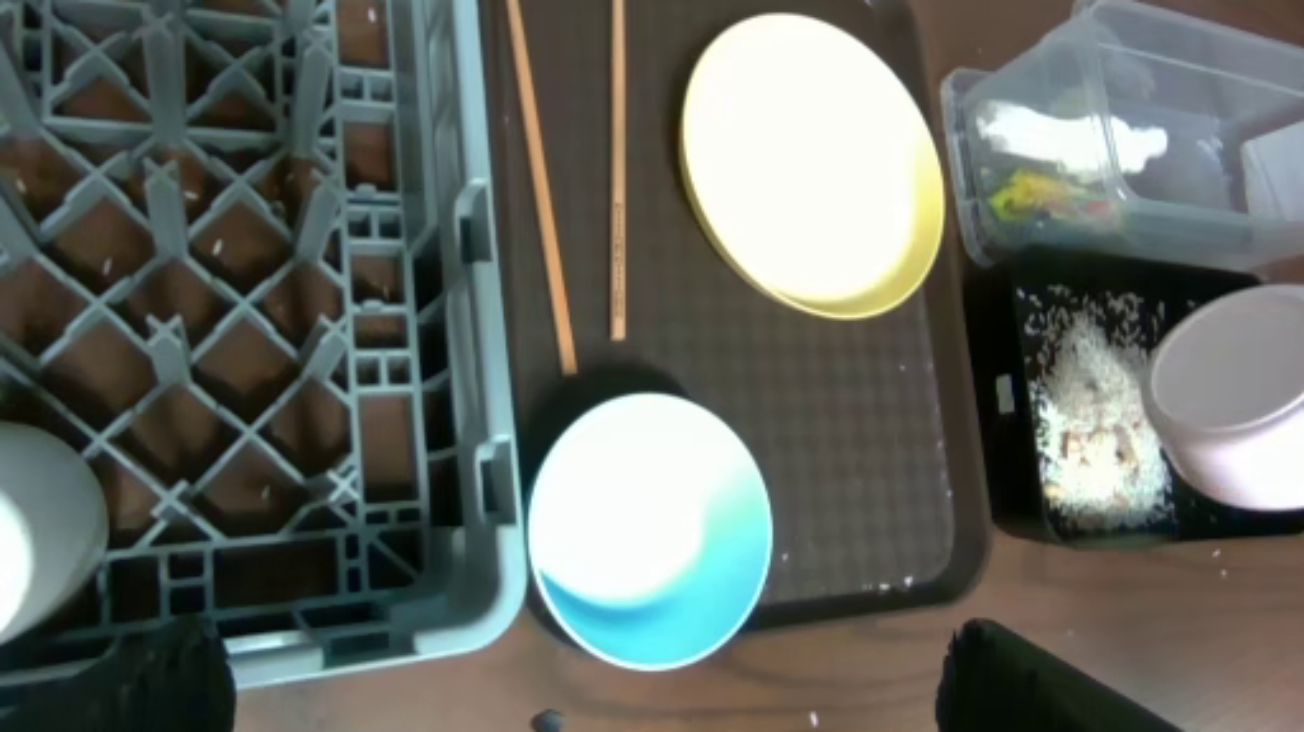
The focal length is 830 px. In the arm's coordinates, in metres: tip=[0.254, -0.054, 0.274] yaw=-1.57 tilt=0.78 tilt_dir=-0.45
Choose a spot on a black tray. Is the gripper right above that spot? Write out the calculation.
Black tray: pixel (842, 395)
Where the gripper would land: (310, 590)
Offset right in the picture ~ 0.286 m
Offset up in the picture ~ 0.108 m
Picture right, in the arm's axes = (cos(yaw), sin(yaw)) = (cos(-1.57), sin(-1.57)) = (0.001, -1.000)
Picture up, in the arm's axes = (-sin(yaw), cos(yaw)) = (1.000, 0.001)
Move = offset right * picture right + offset up * picture up = 0.286 * (0.001, -1.000) + 0.108 * (1.000, 0.001) = (0.108, -0.286) m
Goal = tip + move = (0.254, -0.054) + (0.108, -0.286) = (0.362, -0.340) m
Distance to move = sqrt(0.108**2 + (-0.286)**2) = 0.306 m
Lined up (within 0.02 m)? 0.306 >= 0.02, so no
